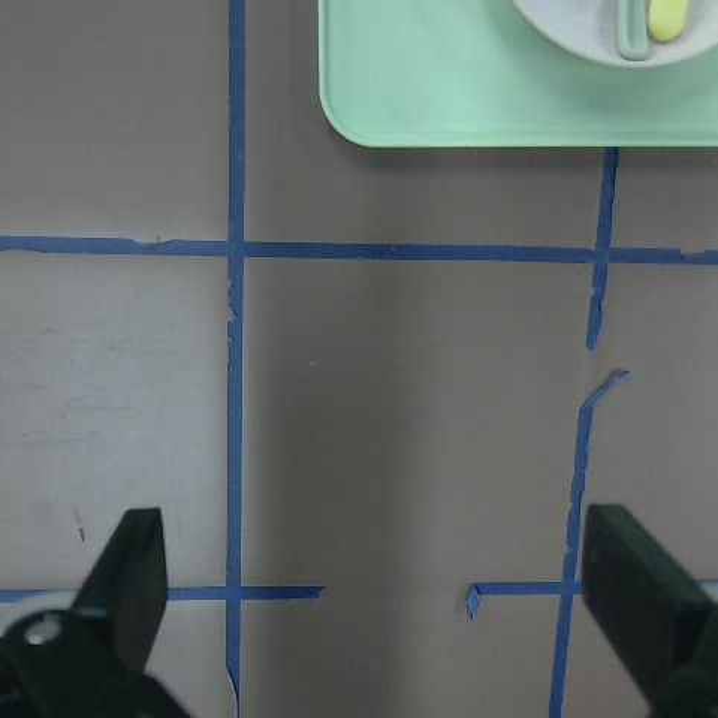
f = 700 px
1. From the jaws, how far left or right is the plate at (581, 26) in m? A rough figure will do. Tell me briefly.
Something like 0.14 metres right.
2. How far ahead of the fingertips is the plate at (581, 26), measured along the gripper's pointing direction in m? A rough figure will do. Tell me briefly.
0.31 metres forward.
3. Find how much the plate at (581, 26) is above or below the end effector axis, per the wrist camera. (Unit: m) A rough figure will do. Tell me briefly.
0.18 metres up in the wrist view.
